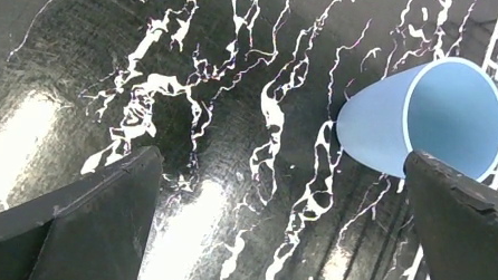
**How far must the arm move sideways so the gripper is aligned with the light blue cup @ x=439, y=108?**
Right by 10.8 cm.

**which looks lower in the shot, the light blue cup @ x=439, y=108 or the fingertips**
The fingertips.

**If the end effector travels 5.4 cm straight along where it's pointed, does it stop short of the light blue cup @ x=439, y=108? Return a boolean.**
True

